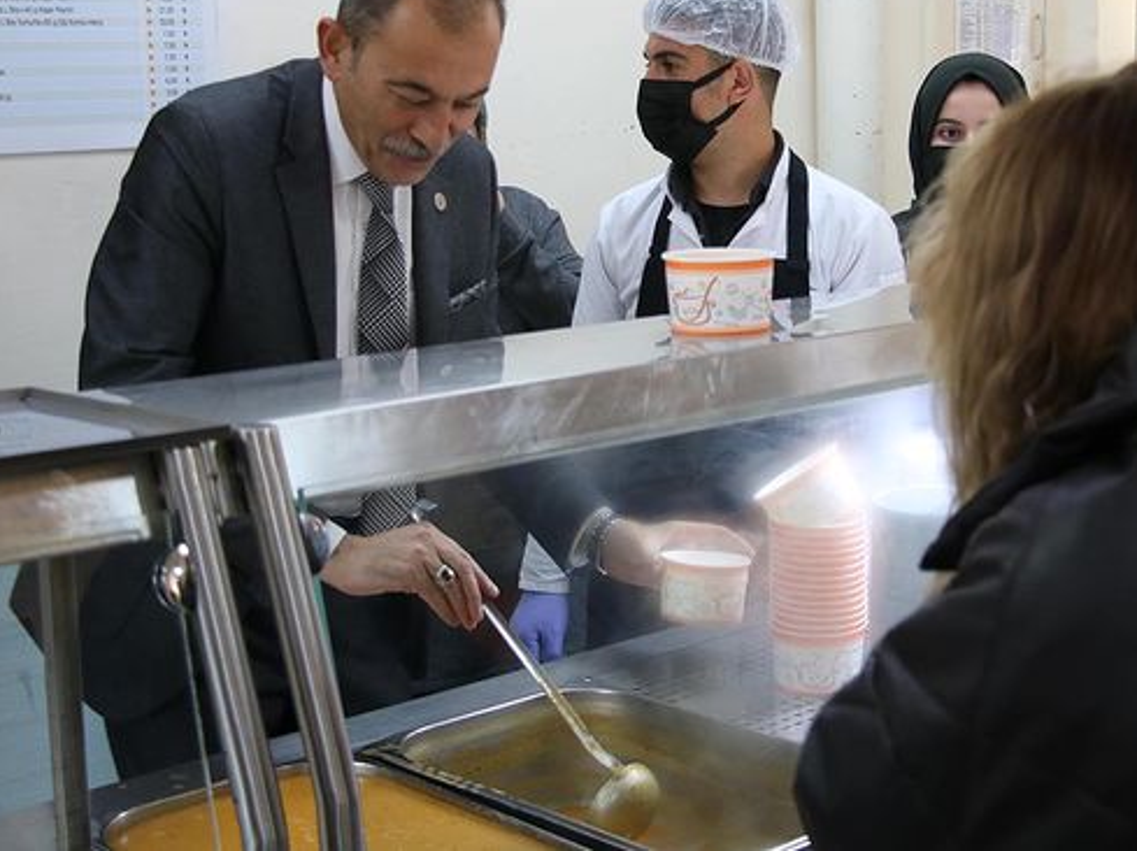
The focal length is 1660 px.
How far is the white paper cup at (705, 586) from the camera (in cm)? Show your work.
Edge pixels: (658, 588), (748, 588)
Physical size ≈ 11.4 cm
Size in pixels = 748 - 658 = 90 px
Depth = focal length * physical size / size in pixels = 1660 * 11.4 / 90 = 210.3 cm
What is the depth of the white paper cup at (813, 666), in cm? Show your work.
Edge pixels: (771, 659), (864, 658)
Physical size ≈ 11.4 cm
Size in pixels = sqrt((864 - 771)^2 + (659 - 658)^2) = 93 px
Depth = focal length * physical size / size in pixels = 1660 * 11.4 / 93 = 203.5 cm
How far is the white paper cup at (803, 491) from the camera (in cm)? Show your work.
Edge pixels: (766, 520), (852, 469)
Physical size ≈ 12.4 cm
Size in pixels = sqrt((852 - 766)^2 + (520 - 469)^2) = 100 px
Depth = focal length * physical size / size in pixels = 1660 * 12.4 / 100 = 205.8 cm
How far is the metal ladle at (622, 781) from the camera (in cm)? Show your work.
Edge pixels: (484, 613), (659, 798)
Physical size ≈ 28.6 cm
Size in pixels = sqrt((659 - 484)^2 + (798 - 613)^2) = 255 px
Depth = focal length * physical size / size in pixels = 1660 * 28.6 / 255 = 186.2 cm
